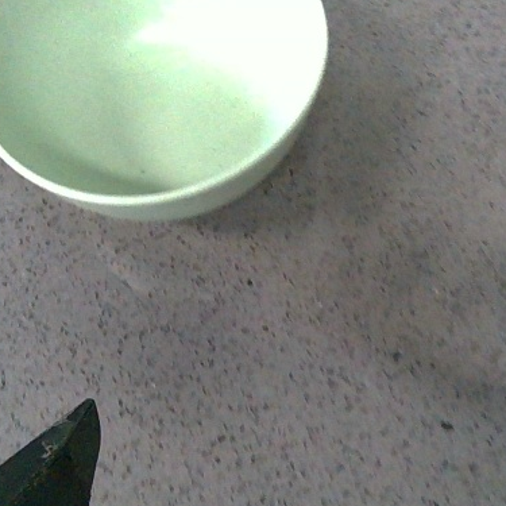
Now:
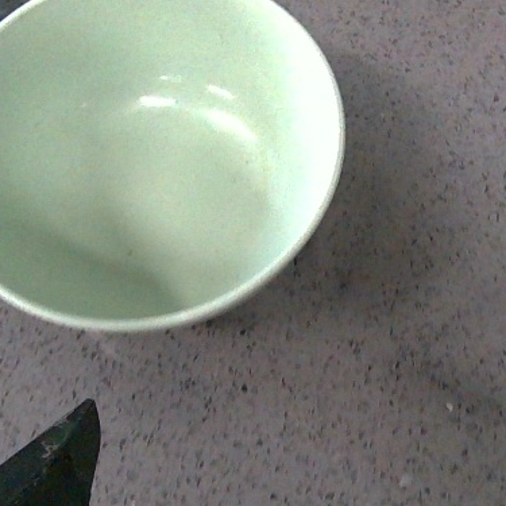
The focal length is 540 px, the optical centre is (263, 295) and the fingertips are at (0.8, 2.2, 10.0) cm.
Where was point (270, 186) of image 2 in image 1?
[264, 107]
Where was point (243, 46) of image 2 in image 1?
out of view
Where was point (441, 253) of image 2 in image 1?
[423, 159]
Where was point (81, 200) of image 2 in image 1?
[98, 128]
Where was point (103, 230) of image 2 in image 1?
[118, 153]
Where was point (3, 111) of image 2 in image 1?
[27, 43]
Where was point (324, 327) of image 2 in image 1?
[319, 227]
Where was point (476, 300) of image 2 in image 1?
[456, 198]
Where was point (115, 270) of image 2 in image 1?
[128, 186]
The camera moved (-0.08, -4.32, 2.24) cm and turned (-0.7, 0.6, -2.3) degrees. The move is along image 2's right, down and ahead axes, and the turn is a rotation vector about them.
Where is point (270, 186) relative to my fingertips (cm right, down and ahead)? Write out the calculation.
Match in image 1: (264, 107)
Lens distortion: small
With the camera's turn undone = (264, 107) rotated by (0.7, -0.6, 2.3) degrees = (266, 100)
Parallax in y = 100 - 186 = -86 px
Pixels from centre = 100 - 295 = -195 px
Depth = (focal length · move down - pixels from centre · move ahead) / parallax = (540 · (-4.32) - (-195) · 2.24) / (-86) = (-2332.8 - (-436.8)) / (-86) = -1896 / (-86) = 22.0 cm
Right of the camera = (x - centre x) · depth / focal length = (270 - 263) · 22.0 / 540 = 0.3 cm
Down from the camera = (y - centre y) · depth / focal length = (186 - 295) · 22.0 / 540 = -4.4 cm
From the fingertips = (right, down, depth) - fingertips = (0.3, -4.4, 22.0) - (0.8, 2.2, 10.0) = (-0.5, -6.6, 12.0) cm
If I closed now, would that point be between the fingertips? no
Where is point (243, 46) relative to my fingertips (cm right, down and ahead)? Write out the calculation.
Match in image 1: out of view, so can't triangulate
Depth ≈ 19.8 cm
Right of the camera = (x - centre x) · depth / focal length = (243 - 263) · 19.8 / 540 = -0.7 cm
Down from the camera = (y - centre y) · depth / focal length = (46 - 295) · 19.8 / 540 = -9.1 cm
From the fingertips = (right, down, depth) - fingertips = (-0.7, -9.1, 19.8) - (0.8, 2.2, 10.0) = (-1.5, -11.3, 9.8) cm
If I closed now, would that point be between the fingertips? no
